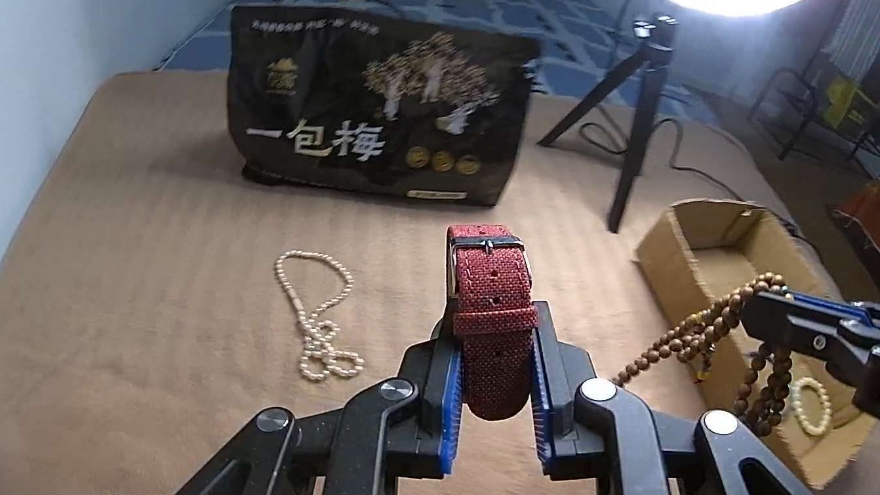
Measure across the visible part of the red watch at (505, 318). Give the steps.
Actual span ≈ 2.1 cm
Edge pixels: (452, 325), (536, 315)
Apparent span = √((536 − 452)² + (325 − 315)²) = 85 px
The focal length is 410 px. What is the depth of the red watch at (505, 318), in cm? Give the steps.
Distance from the camera = focal length × actual span / apparent span = 410 × 2.1 / 85 = 10.1 cm
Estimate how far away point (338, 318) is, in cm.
24.3
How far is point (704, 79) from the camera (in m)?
1.847
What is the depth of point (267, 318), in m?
0.226
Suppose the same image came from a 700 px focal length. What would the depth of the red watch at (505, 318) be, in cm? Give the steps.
Distance from the camera = focal length × actual span / apparent span = 700 × 2.1 / 85 = 17.3 cm
